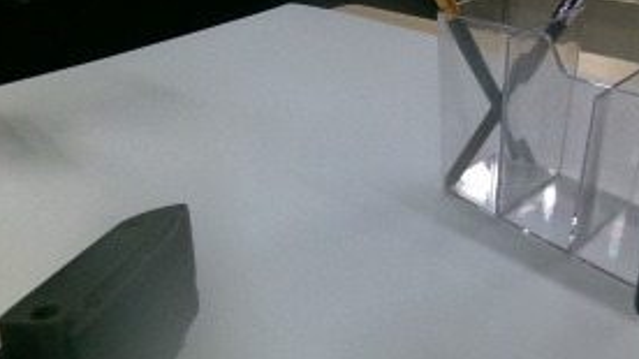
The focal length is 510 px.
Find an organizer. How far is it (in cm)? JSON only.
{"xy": [605, 100], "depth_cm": 18.4}
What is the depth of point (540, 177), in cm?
22.5
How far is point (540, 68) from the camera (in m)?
0.201
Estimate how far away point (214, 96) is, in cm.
43.1
